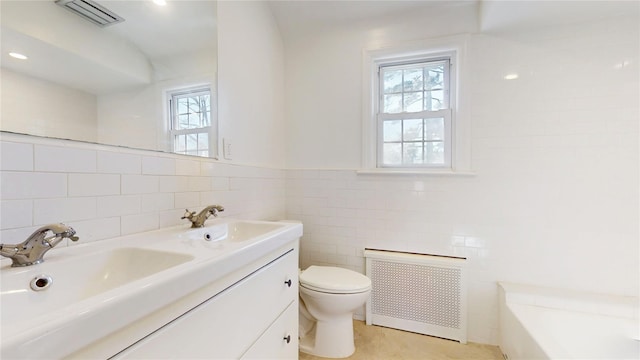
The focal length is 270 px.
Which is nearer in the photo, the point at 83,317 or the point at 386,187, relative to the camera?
the point at 83,317

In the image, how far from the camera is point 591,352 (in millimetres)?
1457

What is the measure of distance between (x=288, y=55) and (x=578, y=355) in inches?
109

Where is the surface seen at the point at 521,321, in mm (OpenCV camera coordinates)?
(1115, 783, 1473)

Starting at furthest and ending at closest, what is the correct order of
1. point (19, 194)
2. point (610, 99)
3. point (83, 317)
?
1. point (610, 99)
2. point (19, 194)
3. point (83, 317)

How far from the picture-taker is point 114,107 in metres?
1.00

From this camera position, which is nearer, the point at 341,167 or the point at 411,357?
the point at 411,357

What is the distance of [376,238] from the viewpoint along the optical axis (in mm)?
2074

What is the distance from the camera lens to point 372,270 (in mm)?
2029

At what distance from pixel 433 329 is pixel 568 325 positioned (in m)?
0.75

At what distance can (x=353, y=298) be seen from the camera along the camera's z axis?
160cm

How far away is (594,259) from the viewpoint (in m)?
1.68

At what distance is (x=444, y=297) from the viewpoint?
187 cm

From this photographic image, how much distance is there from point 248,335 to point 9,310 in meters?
0.58

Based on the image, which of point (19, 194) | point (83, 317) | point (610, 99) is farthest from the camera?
point (610, 99)

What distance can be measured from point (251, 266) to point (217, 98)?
3.32ft

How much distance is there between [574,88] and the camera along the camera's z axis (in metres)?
1.70

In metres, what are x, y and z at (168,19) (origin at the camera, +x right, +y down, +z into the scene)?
(-0.72, -0.76, 1.27)

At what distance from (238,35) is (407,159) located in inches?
58.6

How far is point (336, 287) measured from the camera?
159cm

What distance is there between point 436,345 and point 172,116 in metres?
2.11

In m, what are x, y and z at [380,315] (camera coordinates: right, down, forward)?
(0.46, 1.02, 2.01)

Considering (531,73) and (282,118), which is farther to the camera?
(282,118)
